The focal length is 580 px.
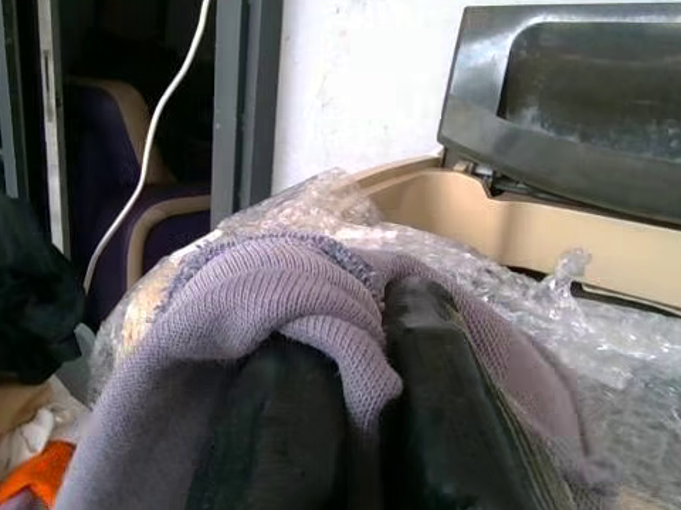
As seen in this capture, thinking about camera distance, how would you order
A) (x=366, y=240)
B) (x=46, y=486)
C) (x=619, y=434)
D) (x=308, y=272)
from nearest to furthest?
(x=308, y=272)
(x=619, y=434)
(x=366, y=240)
(x=46, y=486)

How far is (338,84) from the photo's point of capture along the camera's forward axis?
870mm

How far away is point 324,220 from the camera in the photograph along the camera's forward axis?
1.171 feet

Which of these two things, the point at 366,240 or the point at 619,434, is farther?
the point at 366,240

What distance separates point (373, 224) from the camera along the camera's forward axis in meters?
0.35

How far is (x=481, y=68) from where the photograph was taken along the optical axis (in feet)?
1.89

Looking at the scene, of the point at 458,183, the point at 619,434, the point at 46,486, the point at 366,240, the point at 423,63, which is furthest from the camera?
the point at 423,63

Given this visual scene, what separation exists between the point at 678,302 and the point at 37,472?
582 millimetres

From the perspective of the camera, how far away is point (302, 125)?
3.024 feet

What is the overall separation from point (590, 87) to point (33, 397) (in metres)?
0.61

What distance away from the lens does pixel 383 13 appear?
0.81 m

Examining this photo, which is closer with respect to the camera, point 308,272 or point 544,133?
point 308,272

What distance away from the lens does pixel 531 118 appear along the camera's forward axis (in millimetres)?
572

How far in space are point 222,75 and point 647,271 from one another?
2.172ft

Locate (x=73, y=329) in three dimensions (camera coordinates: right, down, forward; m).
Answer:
(-0.253, 0.071, 0.533)

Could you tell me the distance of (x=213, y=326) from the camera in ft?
0.23

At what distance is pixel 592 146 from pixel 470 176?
112 millimetres

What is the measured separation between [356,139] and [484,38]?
12.85 inches

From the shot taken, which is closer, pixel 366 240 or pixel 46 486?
pixel 366 240

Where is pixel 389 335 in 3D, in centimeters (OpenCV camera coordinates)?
(0.6, 1.0, 7.5)

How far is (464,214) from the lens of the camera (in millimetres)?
587

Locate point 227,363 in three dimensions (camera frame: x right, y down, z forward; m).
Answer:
(-0.014, 0.014, 0.073)
